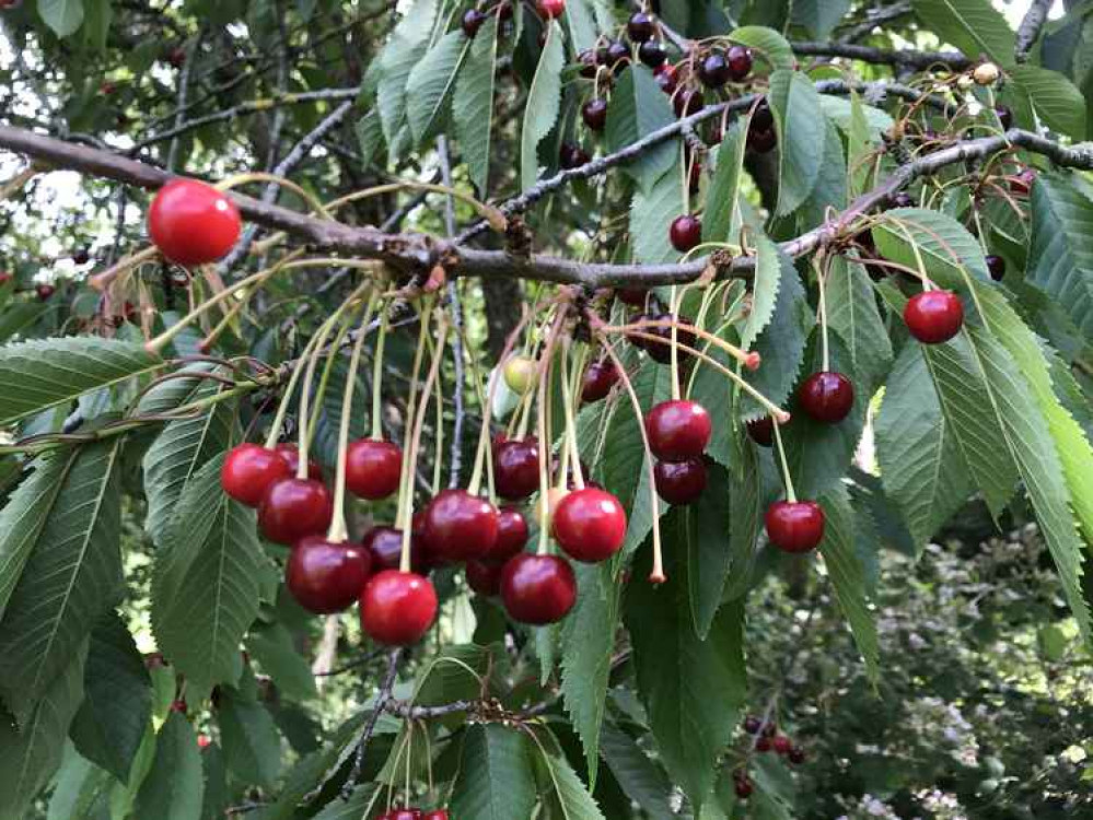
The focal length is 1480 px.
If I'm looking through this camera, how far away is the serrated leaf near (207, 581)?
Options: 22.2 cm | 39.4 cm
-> 39.4 cm
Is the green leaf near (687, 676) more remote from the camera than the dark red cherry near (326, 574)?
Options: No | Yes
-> Yes
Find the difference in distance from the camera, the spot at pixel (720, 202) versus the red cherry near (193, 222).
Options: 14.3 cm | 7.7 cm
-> 14.3 cm
